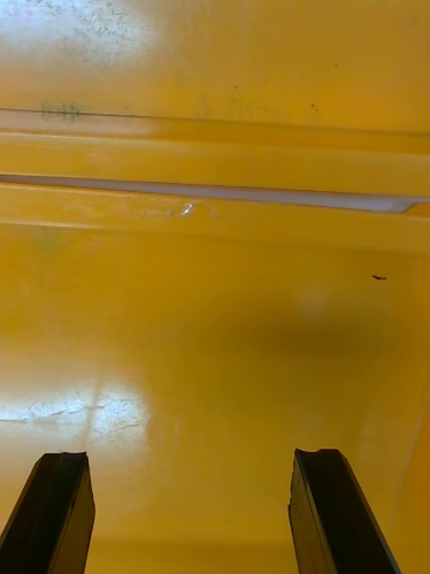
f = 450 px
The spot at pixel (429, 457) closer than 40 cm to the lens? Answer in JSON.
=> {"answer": true}
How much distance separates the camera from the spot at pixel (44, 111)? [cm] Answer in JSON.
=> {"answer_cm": 20.2}
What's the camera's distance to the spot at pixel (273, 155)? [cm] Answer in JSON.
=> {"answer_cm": 15.5}
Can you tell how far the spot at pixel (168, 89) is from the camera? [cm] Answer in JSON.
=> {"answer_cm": 20.2}
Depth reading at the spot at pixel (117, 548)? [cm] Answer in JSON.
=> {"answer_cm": 31.0}
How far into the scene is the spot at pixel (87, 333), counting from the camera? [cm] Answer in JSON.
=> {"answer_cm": 24.7}
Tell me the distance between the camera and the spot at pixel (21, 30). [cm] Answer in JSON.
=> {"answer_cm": 18.9}
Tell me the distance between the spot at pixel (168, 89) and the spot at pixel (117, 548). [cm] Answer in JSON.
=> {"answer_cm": 29.0}
